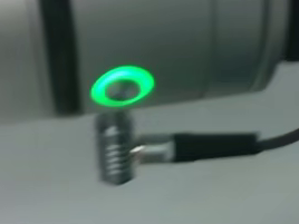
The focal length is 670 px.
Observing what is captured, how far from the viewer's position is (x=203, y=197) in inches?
17.15

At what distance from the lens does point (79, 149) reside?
1.672ft

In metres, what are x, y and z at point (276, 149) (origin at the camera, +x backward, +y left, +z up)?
(-0.453, -0.085, -0.026)

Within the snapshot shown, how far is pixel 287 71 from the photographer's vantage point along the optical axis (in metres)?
0.515

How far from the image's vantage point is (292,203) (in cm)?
41.2

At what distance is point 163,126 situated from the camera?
0.504 metres

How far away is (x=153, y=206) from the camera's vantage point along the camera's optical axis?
1.452 ft

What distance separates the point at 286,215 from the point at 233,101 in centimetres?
12.4

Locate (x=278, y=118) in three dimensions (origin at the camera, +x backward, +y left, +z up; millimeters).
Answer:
(-476, -91, -5)

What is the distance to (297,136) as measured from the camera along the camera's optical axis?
1.496ft

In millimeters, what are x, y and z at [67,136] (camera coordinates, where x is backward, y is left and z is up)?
(-526, 64, -19)

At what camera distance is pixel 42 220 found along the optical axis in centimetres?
46.1

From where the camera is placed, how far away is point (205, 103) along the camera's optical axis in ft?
1.680
